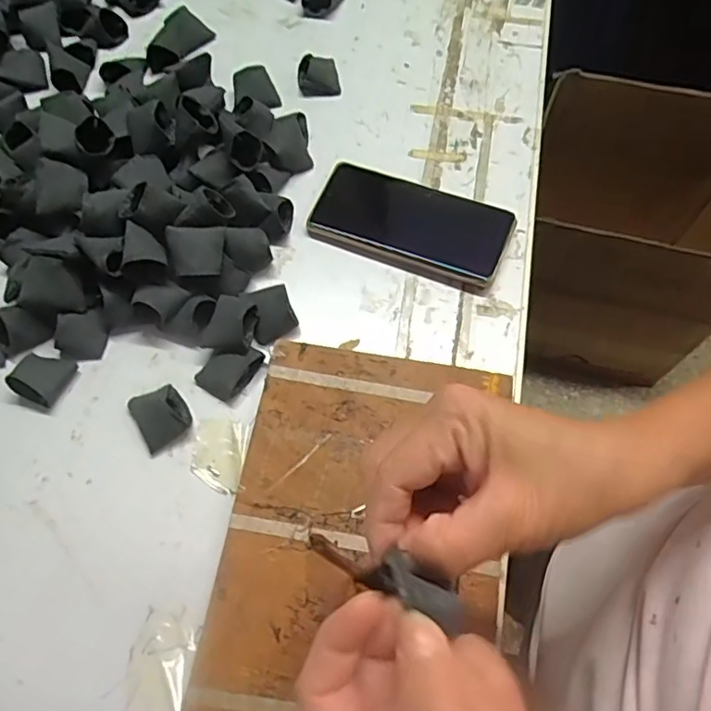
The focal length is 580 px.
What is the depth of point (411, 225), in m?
0.48
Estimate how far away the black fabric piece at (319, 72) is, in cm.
56.0
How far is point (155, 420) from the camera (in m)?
0.41
